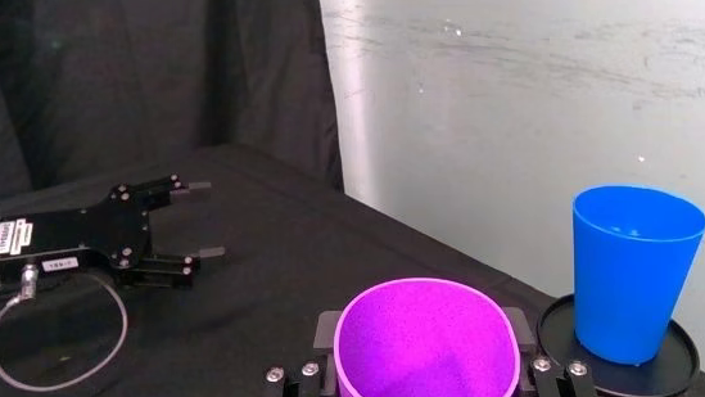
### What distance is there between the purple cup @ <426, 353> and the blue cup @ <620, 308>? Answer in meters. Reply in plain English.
Best guess: 0.135 meters.

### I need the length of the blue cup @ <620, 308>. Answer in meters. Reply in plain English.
I'd guess 0.096 meters.

